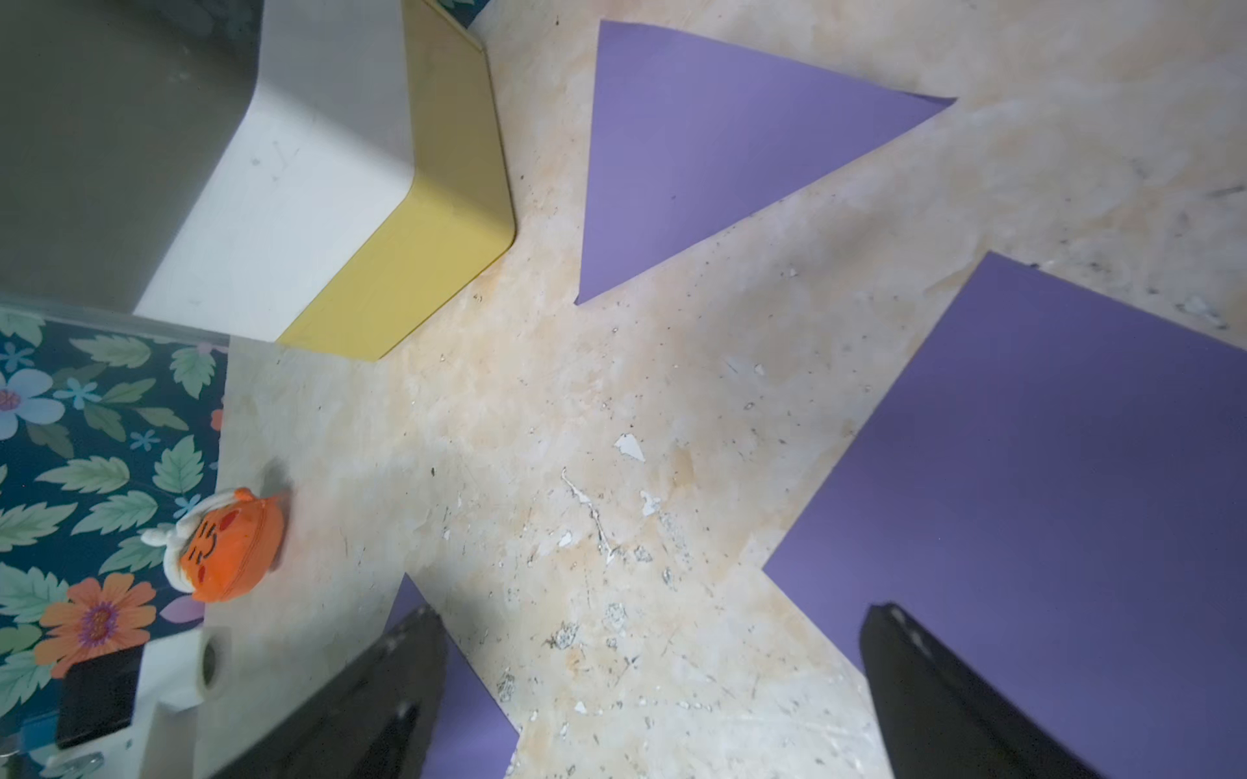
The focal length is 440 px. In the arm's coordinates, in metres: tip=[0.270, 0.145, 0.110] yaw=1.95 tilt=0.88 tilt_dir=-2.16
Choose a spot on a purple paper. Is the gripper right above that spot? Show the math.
Purple paper: pixel (1032, 496)
Going straight down, the gripper lands at: (790, 562)
Offset right in the picture ≈ 0.080 m
Offset up in the picture ≈ 0.025 m
Picture right, in the arm's axes = (cos(yaw), sin(yaw)) = (cos(1.95), sin(1.95)) = (-0.370, 0.929)
Picture up, in the arm's axes = (-sin(yaw), cos(yaw)) = (-0.929, -0.370)
Move = offset right · picture right + offset up · picture up = 0.080 · (-0.370, 0.929) + 0.025 · (-0.929, -0.370) = (-0.053, 0.065) m
New position = tip + move = (0.270, 0.145) + (-0.053, 0.065) = (0.217, 0.210) m
Distance to move = √((-0.053)² + 0.065²) = 0.084 m
Lined up (within 0.02 m)? 0.084 ≥ 0.02, so no
